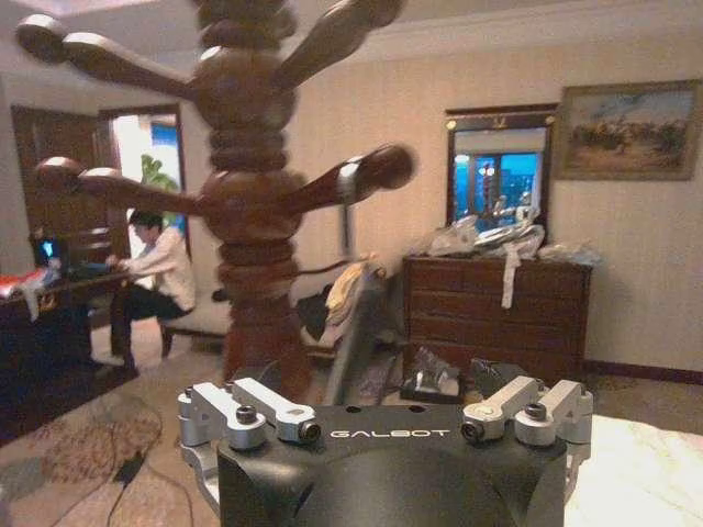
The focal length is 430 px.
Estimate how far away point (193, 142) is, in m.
3.945
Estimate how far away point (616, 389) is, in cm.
295.8
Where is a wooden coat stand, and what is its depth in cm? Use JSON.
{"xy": [253, 203], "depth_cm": 34.8}
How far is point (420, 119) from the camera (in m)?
3.289
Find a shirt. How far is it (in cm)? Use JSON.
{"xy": [165, 258], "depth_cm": 310.2}
